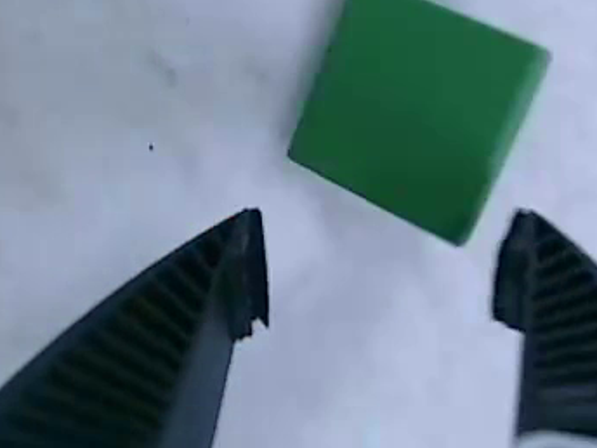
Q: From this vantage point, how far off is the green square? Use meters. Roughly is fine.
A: 0.14 meters
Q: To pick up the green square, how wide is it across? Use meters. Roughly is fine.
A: 0.04 meters
